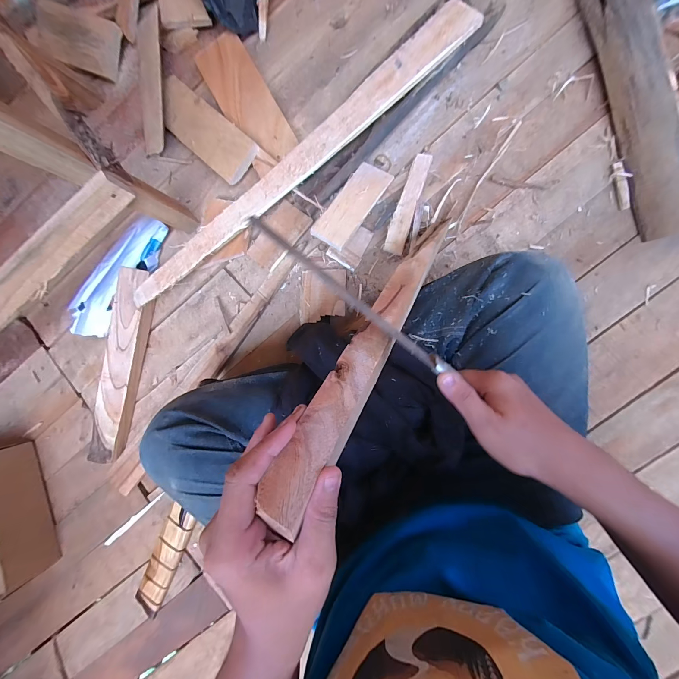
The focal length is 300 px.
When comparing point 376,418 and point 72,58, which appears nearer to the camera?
point 376,418

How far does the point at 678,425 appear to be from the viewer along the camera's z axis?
0.471m

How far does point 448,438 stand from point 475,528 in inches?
3.44

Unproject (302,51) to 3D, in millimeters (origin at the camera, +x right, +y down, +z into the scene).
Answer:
(-71, -545, 564)

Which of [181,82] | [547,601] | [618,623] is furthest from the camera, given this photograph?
[181,82]

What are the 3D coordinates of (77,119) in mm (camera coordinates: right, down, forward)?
(-371, -311, 421)

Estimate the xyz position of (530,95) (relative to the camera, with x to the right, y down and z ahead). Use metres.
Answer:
(0.324, -0.414, 0.505)

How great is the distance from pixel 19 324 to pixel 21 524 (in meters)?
0.406

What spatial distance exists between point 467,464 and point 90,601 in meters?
0.855

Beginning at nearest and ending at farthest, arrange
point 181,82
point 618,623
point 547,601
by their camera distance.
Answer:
point 547,601 < point 618,623 < point 181,82

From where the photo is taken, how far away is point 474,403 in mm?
241

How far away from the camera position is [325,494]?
0.558ft

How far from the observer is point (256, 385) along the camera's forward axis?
39.7cm

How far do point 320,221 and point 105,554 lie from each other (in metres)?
0.796

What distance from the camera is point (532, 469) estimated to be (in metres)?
0.228

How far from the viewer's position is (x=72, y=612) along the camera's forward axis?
0.644 metres

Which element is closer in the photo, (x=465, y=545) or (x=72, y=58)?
(x=465, y=545)

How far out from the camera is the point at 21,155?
33.0 centimetres

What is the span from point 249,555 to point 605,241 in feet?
2.125

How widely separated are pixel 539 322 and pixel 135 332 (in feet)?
2.171

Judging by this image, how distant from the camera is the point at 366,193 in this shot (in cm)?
50.3

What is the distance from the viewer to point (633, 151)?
1.530 feet
